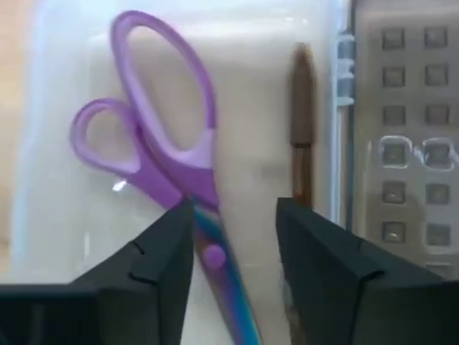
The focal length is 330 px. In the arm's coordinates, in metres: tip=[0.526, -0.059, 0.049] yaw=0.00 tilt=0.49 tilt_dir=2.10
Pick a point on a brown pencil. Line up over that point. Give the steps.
Brown pencil: at (301, 120)
Going straight down, the gripper lands at: (262, 204)
Offset right in the picture ≈ 0.019 m
Offset up in the picture ≈ 0.041 m
Picture right, in the arm's axes = (cos(yaw), sin(yaw)) = (cos(0.00), sin(0.00)) = (1.000, 0.000)
Picture up, in the arm's axes = (-sin(yaw), cos(yaw)) = (0.000, 1.000)
Move = offset right × picture right + offset up × picture up = 0.019 × (1.000, 0.000) + 0.041 × (0.000, 1.000) = (0.019, 0.041) m
Target = tip + move = (0.526, -0.059) + (0.019, 0.041) = (0.545, -0.018) m
Length of the move = √(0.019² + 0.041²) = 0.045 m
Lined up before moving (within 0.02 m)? 0.045 ≥ 0.02, so no
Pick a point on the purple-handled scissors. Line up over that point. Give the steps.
Purple-handled scissors: at (162, 171)
Going straight down, the gripper lands at: (262, 204)
Offset right in the picture ≈ -0.049 m
Offset up in the picture ≈ 0.017 m
Picture right, in the arm's axes = (cos(yaw), sin(yaw)) = (cos(0.00), sin(0.00)) = (1.000, 0.000)
Picture up, in the arm's axes = (-sin(yaw), cos(yaw)) = (0.000, 1.000)
Move = offset right × picture right + offset up × picture up = -0.049 × (1.000, 0.000) + 0.017 × (0.000, 1.000) = (-0.049, 0.017) m
Target = tip + move = (0.526, -0.059) + (-0.049, 0.017) = (0.477, -0.042) m
Length of the move = √((-0.049)² + 0.017²) = 0.052 m
Lined up before moving (within 0.02 m)? 0.052 ≥ 0.02, so no
